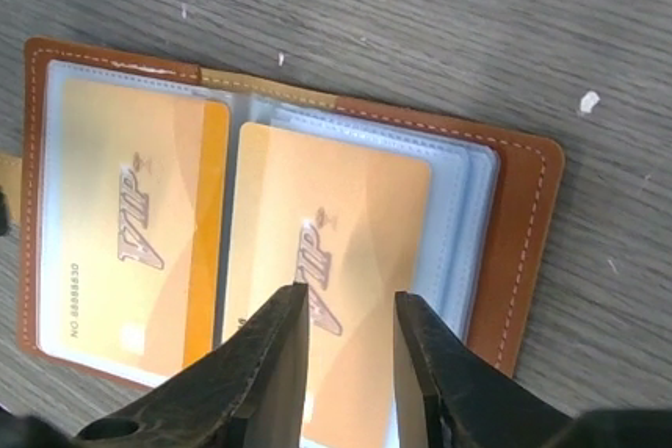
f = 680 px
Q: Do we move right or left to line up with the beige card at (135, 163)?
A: left
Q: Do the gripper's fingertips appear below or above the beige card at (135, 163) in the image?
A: below
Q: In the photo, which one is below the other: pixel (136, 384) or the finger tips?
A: pixel (136, 384)
